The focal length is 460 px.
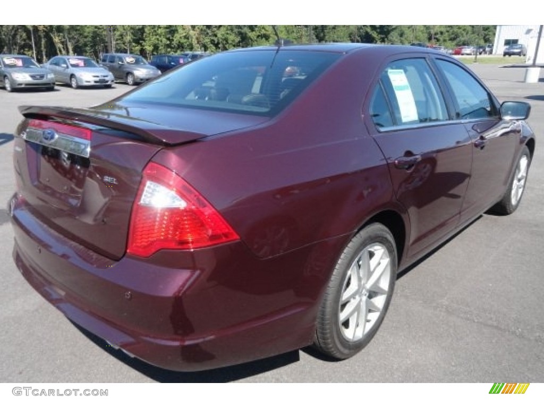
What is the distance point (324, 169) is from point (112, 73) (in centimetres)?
2622

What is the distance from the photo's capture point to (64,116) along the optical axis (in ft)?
7.16

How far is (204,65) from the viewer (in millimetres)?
3154

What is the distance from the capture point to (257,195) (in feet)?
6.13

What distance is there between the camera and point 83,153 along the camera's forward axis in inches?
79.0

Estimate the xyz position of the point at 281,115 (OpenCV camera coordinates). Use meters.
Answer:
(0.04, -0.43, 2.19)

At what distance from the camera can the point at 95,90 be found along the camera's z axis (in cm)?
2228

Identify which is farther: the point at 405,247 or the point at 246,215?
the point at 405,247

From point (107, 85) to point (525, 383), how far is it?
76.3 ft

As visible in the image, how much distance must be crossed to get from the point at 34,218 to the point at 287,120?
145 cm

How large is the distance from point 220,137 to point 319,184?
1.68 feet

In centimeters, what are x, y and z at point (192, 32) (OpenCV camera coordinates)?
(-689, -1486, 3962)

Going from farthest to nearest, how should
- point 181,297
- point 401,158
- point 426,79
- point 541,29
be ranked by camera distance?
point 541,29
point 426,79
point 401,158
point 181,297

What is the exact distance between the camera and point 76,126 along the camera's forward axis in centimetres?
209

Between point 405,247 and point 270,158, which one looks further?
point 405,247

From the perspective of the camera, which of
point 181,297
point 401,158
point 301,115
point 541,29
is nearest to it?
point 181,297

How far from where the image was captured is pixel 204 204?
1756 mm

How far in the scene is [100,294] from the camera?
194 centimetres

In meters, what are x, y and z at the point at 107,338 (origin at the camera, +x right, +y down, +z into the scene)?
(-0.70, 0.57, 1.94)

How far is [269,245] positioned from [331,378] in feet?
3.19

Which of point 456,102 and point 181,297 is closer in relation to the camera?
point 181,297

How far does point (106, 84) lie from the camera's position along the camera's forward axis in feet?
73.2

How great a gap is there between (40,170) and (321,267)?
5.04 feet
